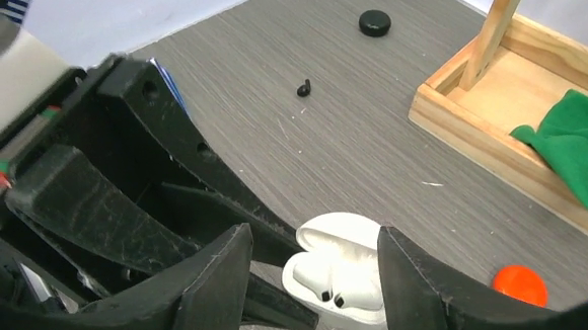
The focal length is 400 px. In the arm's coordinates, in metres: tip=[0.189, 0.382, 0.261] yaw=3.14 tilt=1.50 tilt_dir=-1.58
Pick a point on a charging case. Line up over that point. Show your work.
Charging case: pixel (339, 240)
Going straight down, the gripper lands at: (311, 260)
Offset right in the image ≈ 0.011 m
Offset up in the image ≈ 0.006 m
Image right, in the arm's axes = (cos(yaw), sin(yaw)) = (cos(3.14), sin(3.14)) = (-1.000, 0.002)
Image up, in the arm's axes = (-sin(yaw), cos(yaw)) = (-0.002, -1.000)
Move = offset right · image right + offset up · image up = 0.011 · (-1.000, 0.002) + 0.006 · (-0.002, -1.000) = (-0.011, -0.006) m
New position = tip + move = (0.189, 0.382) + (-0.011, -0.006) = (0.178, 0.376) m
Length of the move = √((-0.011)² + (-0.006)²) = 0.013 m
Already lined up (within 0.02 m)? 0.013 < 0.02, so yes
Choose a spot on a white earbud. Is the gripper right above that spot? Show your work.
White earbud: pixel (357, 291)
Going straight down, the gripper lands at: (311, 260)
Offset right in the image ≈ 0.019 m
Offset up in the image ≈ -0.013 m
Image right, in the arm's axes = (cos(yaw), sin(yaw)) = (cos(3.14), sin(3.14)) = (-1.000, 0.002)
Image up, in the arm's axes = (-sin(yaw), cos(yaw)) = (-0.002, -1.000)
Move = offset right · image right + offset up · image up = 0.019 · (-1.000, 0.002) + (-0.013) · (-0.002, -1.000) = (-0.019, 0.013) m
New position = tip + move = (0.189, 0.382) + (-0.019, 0.013) = (0.170, 0.395) m
Length of the move = √((-0.019)² + 0.013²) = 0.023 m
Lined up (within 0.02 m)? 0.023 ≥ 0.02, so no
